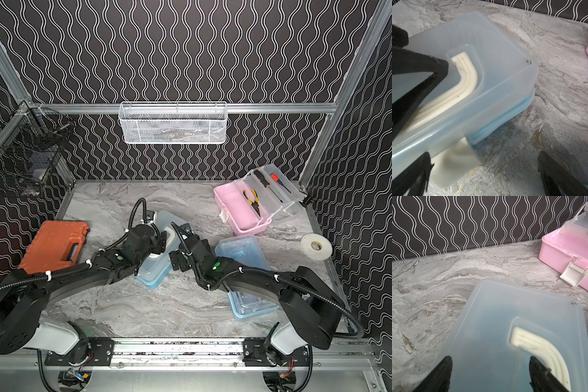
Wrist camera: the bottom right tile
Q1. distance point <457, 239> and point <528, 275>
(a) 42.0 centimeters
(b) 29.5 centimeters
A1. b

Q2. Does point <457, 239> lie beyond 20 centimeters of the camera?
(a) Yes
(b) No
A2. a

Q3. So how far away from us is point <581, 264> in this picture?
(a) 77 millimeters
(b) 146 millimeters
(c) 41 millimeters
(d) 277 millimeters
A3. d

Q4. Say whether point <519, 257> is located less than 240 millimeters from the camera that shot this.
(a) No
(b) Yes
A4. a

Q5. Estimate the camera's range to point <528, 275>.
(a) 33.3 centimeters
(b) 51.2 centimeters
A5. a

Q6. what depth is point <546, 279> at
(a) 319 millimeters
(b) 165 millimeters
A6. a

